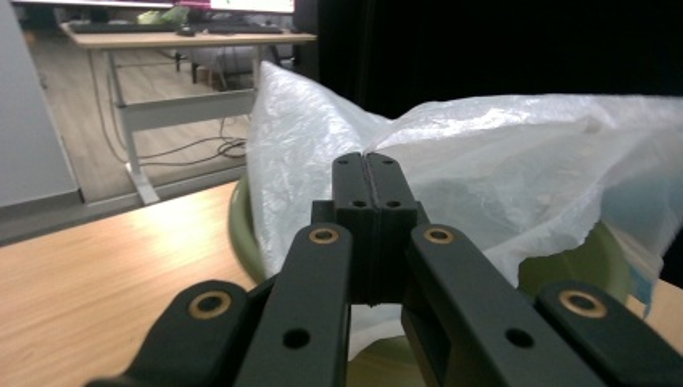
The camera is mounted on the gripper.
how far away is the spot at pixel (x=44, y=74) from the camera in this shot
Close to 338.3 cm.
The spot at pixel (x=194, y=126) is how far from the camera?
251.0 cm from the camera.
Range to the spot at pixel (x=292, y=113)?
I'd estimate 19.6 cm.
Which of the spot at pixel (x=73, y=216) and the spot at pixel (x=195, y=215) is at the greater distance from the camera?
The spot at pixel (x=73, y=216) is the farther one.
